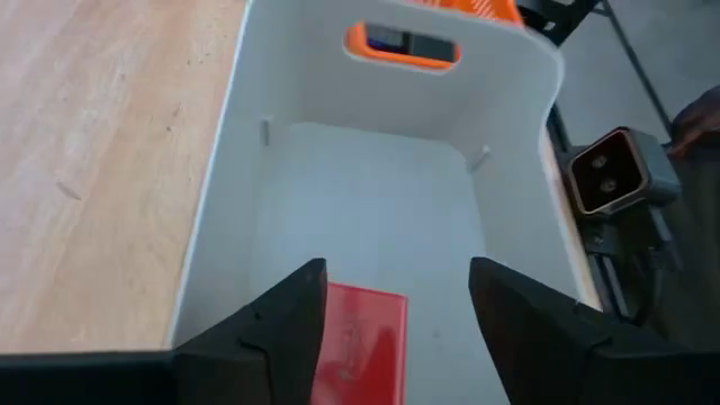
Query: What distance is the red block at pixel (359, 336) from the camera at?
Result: about 14.4 cm
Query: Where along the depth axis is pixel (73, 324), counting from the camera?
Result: about 14.5 cm
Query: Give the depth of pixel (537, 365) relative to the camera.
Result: about 7.2 cm
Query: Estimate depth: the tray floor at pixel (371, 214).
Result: about 20.1 cm
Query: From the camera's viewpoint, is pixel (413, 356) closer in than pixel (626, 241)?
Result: yes
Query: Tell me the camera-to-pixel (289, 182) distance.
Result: about 19.8 cm
